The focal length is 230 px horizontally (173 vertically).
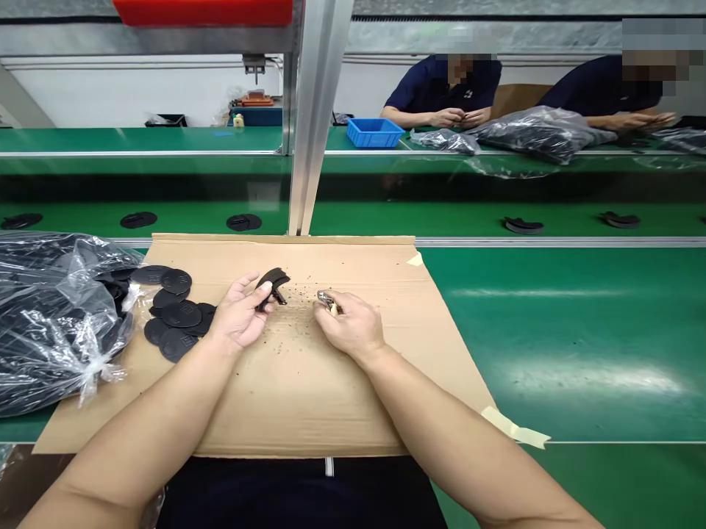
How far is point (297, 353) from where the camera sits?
335 millimetres

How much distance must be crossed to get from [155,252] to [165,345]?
246 millimetres

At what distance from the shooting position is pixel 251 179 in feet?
4.59

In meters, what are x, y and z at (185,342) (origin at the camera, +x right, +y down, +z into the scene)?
(-0.239, 0.155, 0.284)

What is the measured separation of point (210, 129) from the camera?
6.724ft

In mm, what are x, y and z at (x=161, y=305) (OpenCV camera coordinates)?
(-310, 93, 307)

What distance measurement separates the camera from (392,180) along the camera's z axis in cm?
174.2

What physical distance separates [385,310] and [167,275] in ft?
1.35

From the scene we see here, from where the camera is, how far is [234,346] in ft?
0.83

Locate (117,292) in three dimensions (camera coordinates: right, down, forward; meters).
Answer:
(-0.375, 0.063, 0.278)

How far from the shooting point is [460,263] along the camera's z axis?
1.842ft

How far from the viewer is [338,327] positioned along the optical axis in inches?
12.10

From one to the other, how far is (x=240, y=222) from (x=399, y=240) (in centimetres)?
36.0

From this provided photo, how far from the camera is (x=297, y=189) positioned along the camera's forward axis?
358 mm

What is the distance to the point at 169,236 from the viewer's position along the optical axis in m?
0.40

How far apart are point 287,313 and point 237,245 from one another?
0.22 meters
